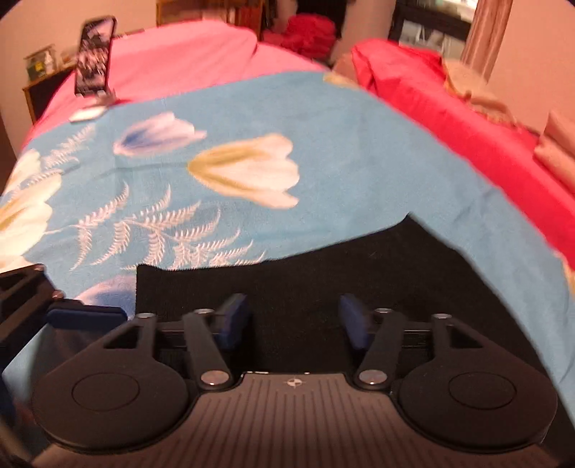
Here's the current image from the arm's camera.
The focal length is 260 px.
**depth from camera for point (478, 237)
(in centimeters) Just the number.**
25.2

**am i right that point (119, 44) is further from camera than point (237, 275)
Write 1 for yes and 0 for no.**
1

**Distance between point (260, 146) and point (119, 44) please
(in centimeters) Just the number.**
55.8

